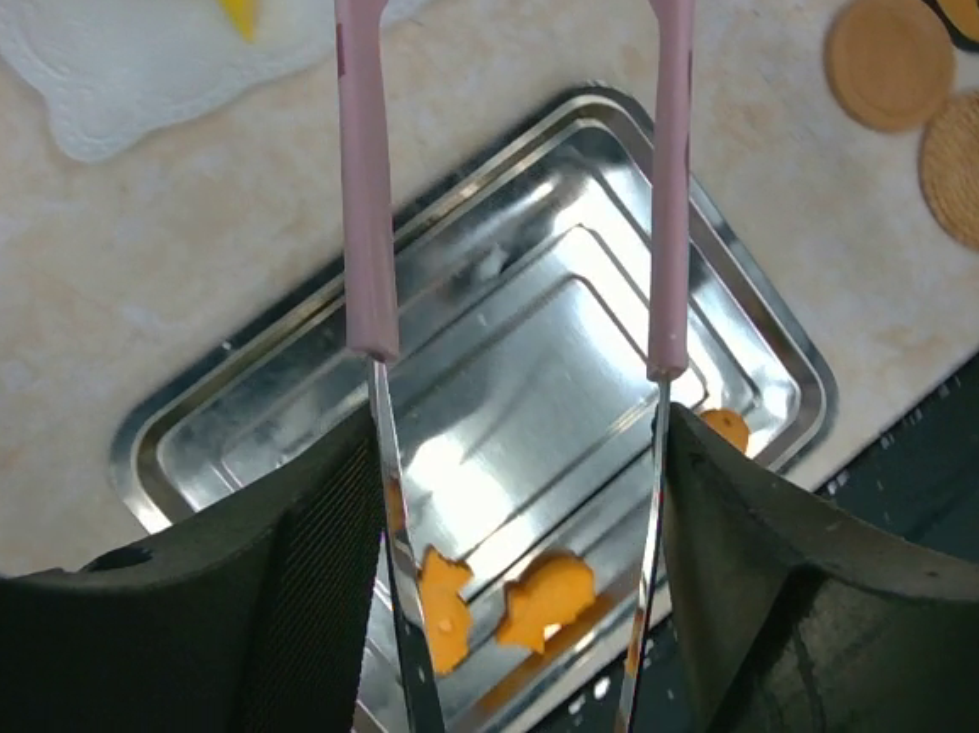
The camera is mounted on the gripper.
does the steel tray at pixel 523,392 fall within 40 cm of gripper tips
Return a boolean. true
